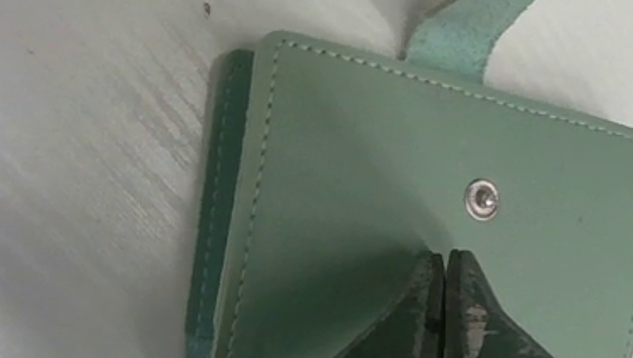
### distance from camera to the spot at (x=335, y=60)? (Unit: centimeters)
Depth: 14.9 cm.

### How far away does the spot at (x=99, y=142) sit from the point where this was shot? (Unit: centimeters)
Depth: 14.7 cm.

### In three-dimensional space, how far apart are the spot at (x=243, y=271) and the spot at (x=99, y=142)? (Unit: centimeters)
I'd say 3.6 cm.

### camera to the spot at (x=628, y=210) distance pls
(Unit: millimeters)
Close to 173 mm.

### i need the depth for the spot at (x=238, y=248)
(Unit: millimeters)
The camera is 141 mm from the spot at (x=238, y=248).

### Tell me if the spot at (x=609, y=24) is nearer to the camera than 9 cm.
no

